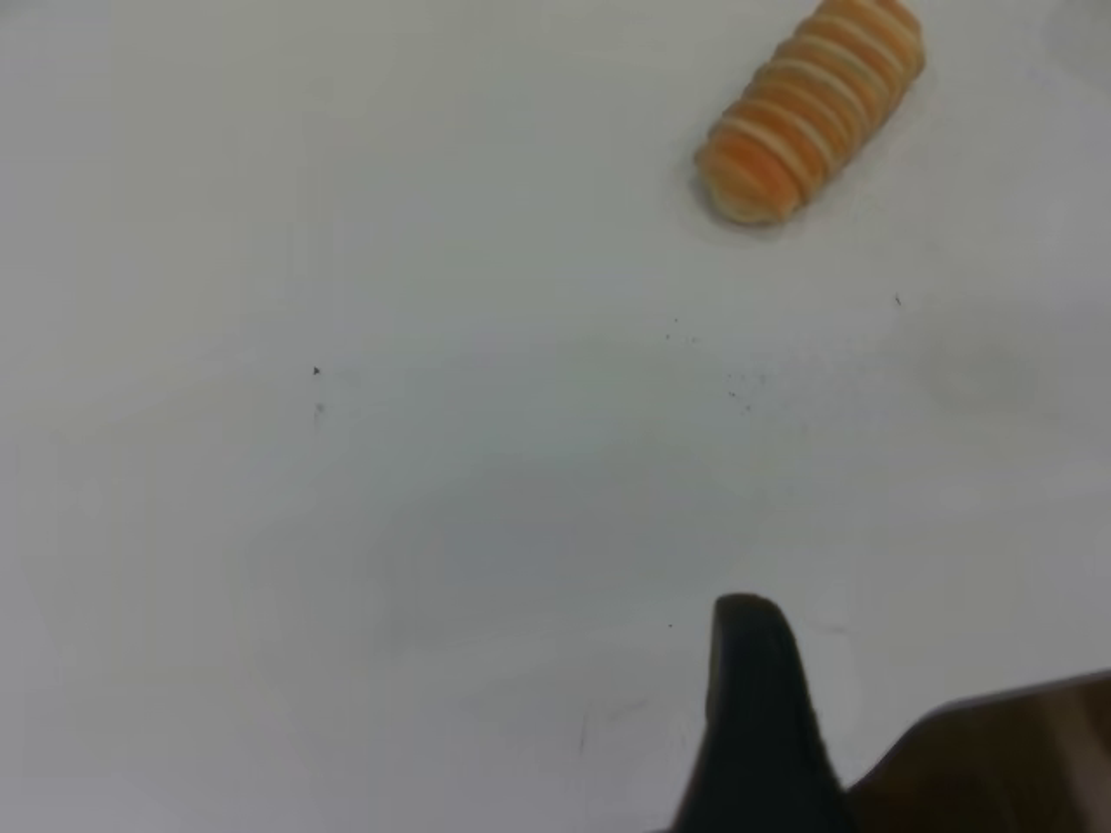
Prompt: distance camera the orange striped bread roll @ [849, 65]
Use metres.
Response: ~0.507 m

